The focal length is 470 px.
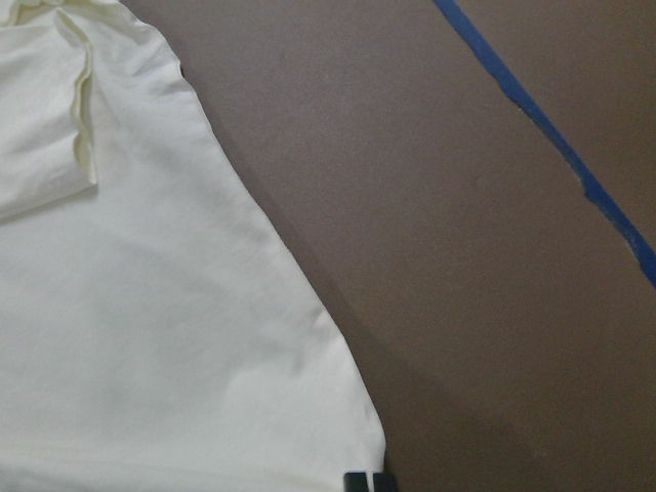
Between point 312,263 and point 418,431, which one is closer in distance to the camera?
point 418,431

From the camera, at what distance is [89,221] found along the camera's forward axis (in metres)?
0.25

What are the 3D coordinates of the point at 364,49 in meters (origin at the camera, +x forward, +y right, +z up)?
(0.266, 0.020, 0.109)

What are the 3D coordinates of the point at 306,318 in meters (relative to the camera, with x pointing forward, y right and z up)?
(0.220, -0.010, -0.034)

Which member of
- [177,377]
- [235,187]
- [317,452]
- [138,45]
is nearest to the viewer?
[317,452]

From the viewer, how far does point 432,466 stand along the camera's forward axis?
8.06 inches

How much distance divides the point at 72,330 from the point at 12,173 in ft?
0.31

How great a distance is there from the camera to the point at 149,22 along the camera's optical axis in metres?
0.29

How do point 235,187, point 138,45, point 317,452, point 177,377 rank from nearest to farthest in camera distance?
point 317,452 → point 177,377 → point 235,187 → point 138,45

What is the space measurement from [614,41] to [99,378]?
1.036 ft

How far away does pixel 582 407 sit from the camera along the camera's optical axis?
0.21 metres

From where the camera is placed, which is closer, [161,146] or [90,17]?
[161,146]

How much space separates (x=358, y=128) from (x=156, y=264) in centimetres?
12.6

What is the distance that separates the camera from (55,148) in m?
0.25

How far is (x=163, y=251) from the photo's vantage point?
0.24 metres

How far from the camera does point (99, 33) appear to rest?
11.11 inches

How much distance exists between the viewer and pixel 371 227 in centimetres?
23.7

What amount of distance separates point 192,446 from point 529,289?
171 mm

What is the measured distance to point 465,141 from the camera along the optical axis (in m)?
0.24

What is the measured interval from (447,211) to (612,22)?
143mm

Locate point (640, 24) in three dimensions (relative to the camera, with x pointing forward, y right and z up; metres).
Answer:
(0.254, 0.168, 0.119)

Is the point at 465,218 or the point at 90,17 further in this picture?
the point at 90,17

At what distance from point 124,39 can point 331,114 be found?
0.13 m
